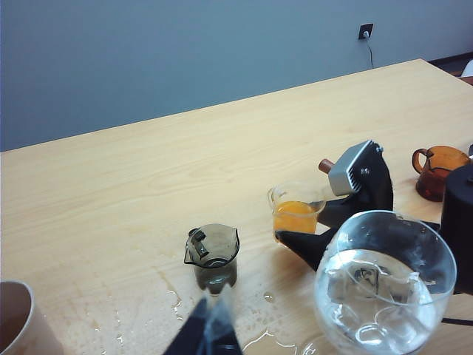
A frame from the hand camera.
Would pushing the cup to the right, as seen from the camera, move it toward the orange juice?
no

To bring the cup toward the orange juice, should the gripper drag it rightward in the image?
no

